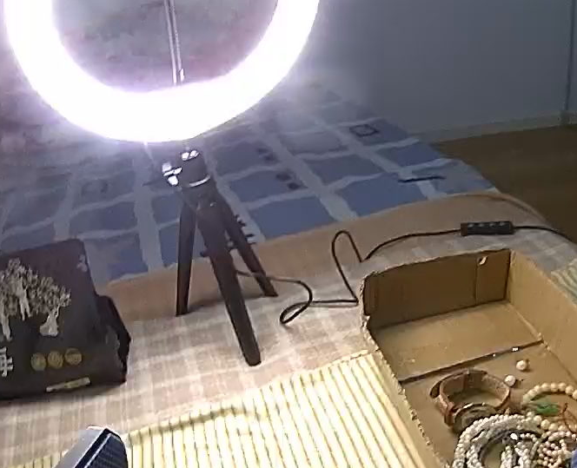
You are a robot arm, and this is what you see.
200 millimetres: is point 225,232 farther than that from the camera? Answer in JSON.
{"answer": true}
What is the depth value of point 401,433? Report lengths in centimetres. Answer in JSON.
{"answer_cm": 39.5}
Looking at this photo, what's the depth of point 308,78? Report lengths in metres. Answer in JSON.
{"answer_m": 1.728}
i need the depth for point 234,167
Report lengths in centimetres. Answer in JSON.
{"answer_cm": 103.8}
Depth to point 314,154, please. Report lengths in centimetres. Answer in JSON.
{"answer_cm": 105.9}
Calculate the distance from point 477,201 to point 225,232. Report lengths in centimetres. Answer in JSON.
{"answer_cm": 40.7}
